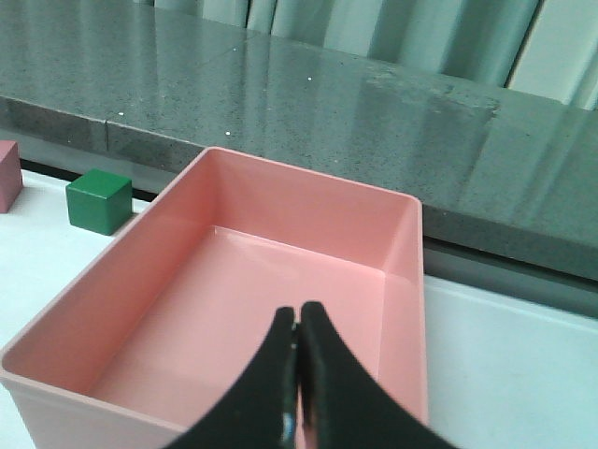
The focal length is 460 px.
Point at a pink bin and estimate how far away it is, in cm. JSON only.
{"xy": [142, 343], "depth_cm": 39.3}
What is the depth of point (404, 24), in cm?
104.3
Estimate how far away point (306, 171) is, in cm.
49.4
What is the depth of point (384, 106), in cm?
77.4
